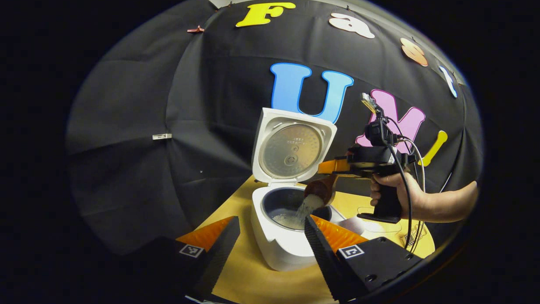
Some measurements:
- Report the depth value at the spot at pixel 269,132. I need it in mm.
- 338 millimeters
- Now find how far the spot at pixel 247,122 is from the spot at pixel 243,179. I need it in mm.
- 384 millimeters
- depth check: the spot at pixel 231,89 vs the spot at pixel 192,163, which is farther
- the spot at pixel 192,163
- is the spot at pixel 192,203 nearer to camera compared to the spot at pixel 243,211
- no
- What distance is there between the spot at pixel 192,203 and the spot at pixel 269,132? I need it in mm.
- 681 millimeters
